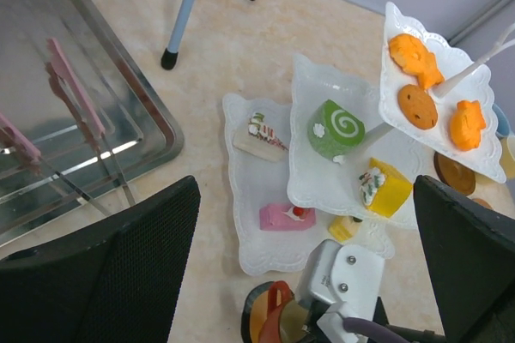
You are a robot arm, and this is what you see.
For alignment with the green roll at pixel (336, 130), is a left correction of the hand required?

no

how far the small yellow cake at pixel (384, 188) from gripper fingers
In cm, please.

approximately 24.8 centimetres

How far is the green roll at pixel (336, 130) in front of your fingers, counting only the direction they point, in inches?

approximately 7.0 inches

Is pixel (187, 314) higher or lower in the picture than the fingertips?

lower

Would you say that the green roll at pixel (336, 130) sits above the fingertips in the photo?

yes

